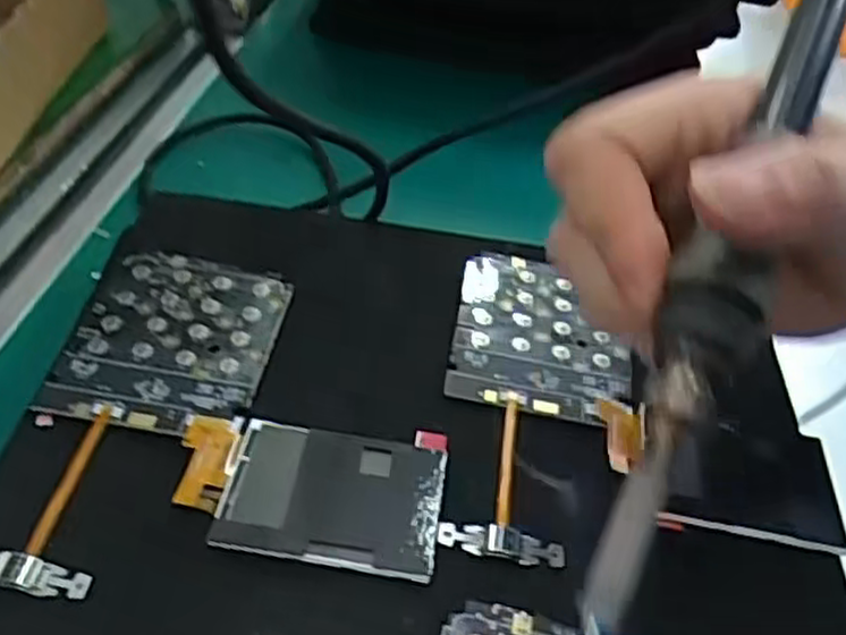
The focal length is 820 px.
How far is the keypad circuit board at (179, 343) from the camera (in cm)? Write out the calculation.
Edge pixels: (31, 408), (293, 289)
True size ≈ 9.5 cm
Size in pixels = √((293 - 31)² + (408 - 289)²) = 288 px
Depth = focal length · true size / size in pixels = 820 · 9.5 / 288 = 27.0 cm
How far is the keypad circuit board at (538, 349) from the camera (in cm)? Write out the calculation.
Edge pixels: (453, 333), (632, 368)
True size ≈ 6.5 cm
Size in pixels = √((632 - 453)² + (368 - 333)²) = 182 px
Depth = focal length · true size / size in pixels = 820 · 6.5 / 182 = 29.3 cm
